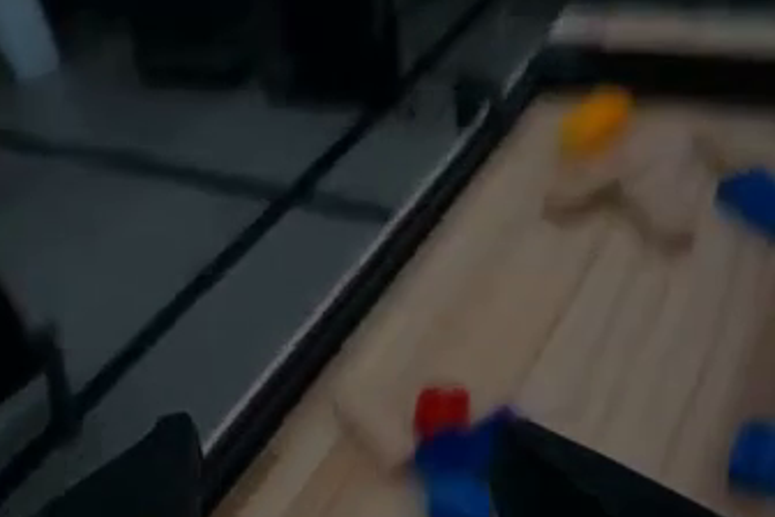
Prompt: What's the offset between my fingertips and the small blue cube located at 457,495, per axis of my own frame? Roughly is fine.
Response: Right by 0.08 m, down by 0.17 m and forward by 0.25 m

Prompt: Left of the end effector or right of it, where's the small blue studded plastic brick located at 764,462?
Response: Right

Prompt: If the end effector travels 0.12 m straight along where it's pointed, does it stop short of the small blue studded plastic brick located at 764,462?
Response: Yep

